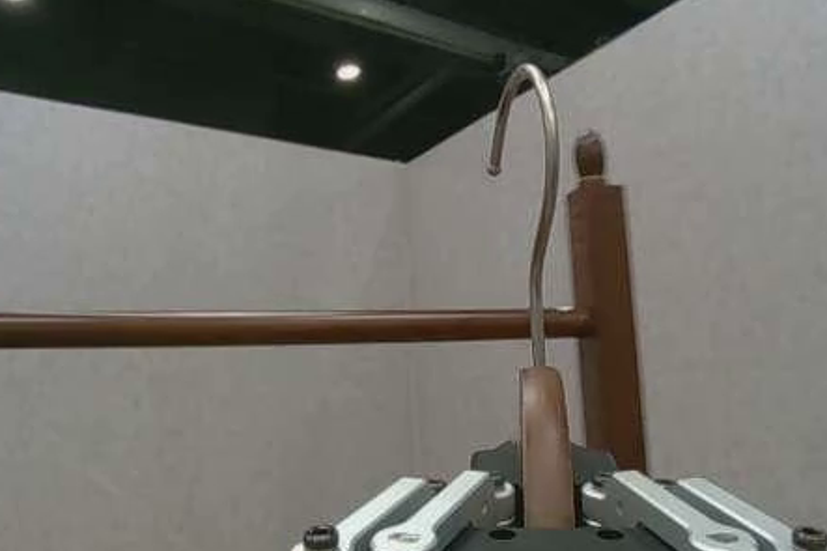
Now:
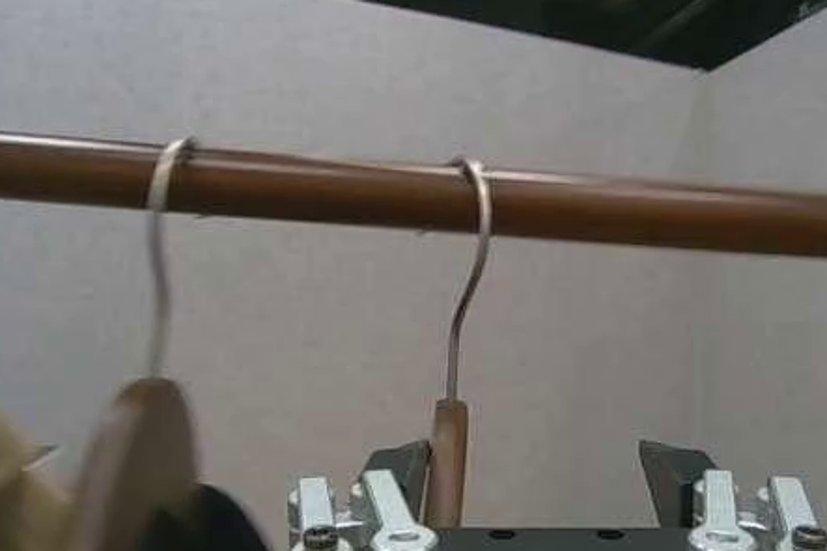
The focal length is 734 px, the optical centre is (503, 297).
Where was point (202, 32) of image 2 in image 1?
out of view
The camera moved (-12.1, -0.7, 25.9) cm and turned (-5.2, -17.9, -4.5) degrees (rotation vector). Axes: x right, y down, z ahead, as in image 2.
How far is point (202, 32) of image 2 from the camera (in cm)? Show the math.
In image 1: out of view, so can't triangulate
Depth by eye ≈ 109.0 cm
